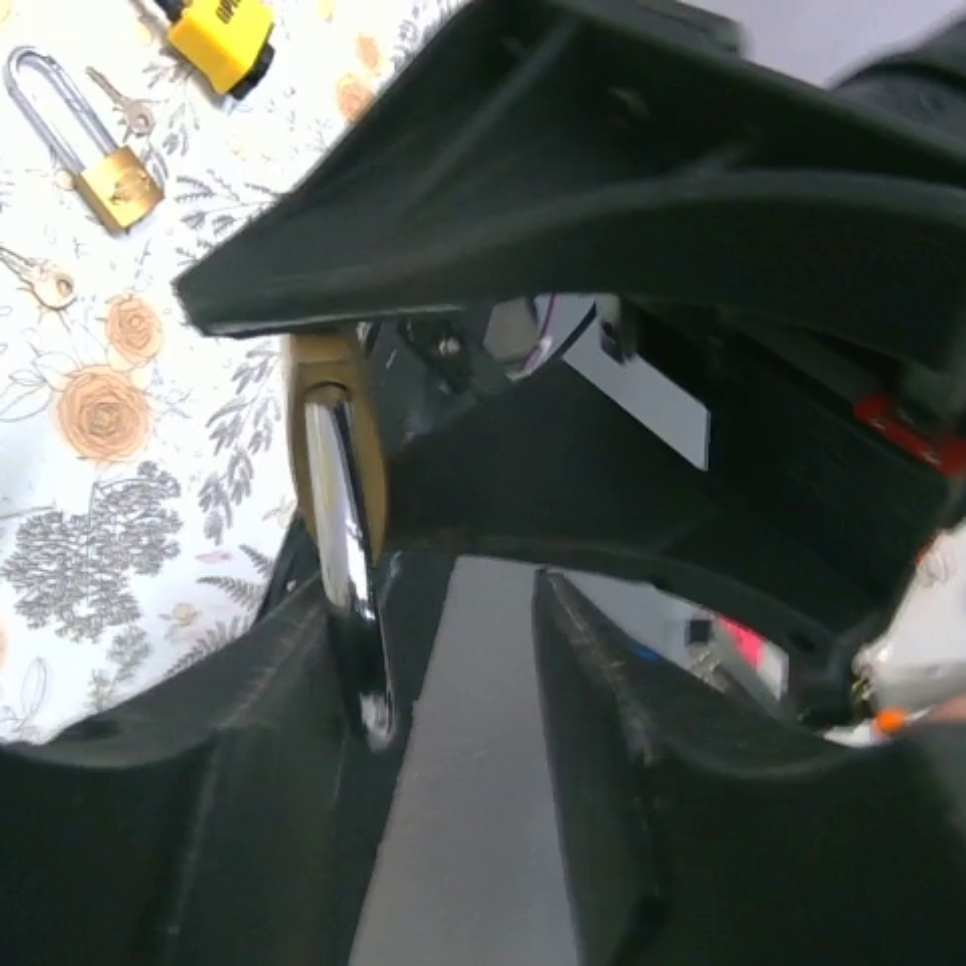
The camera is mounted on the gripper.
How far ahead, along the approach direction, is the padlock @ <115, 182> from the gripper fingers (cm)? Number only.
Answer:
22.6
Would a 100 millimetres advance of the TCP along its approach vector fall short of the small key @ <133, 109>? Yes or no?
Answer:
yes
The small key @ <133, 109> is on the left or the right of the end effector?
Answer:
left
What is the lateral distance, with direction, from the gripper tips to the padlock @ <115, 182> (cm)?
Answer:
14.0 to the left
